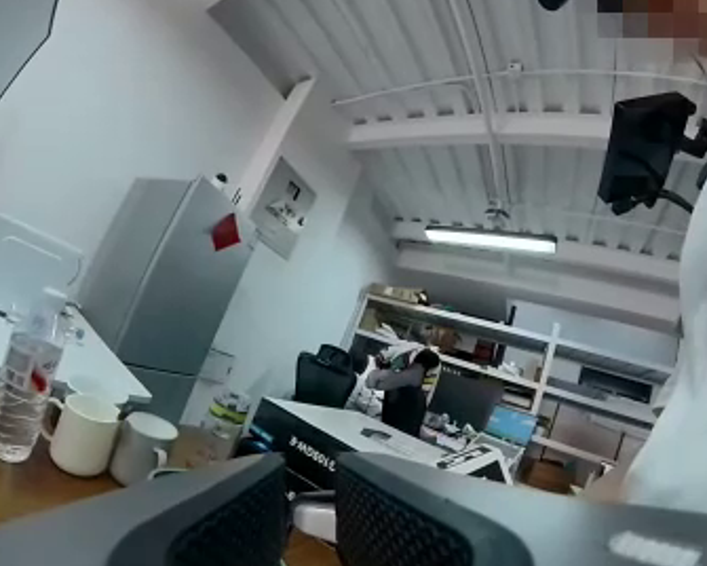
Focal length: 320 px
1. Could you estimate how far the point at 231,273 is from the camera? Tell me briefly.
1.51 meters from the camera.
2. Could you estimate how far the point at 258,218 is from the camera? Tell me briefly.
2.13 meters from the camera.
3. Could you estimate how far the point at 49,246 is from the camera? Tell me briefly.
0.64 meters from the camera.
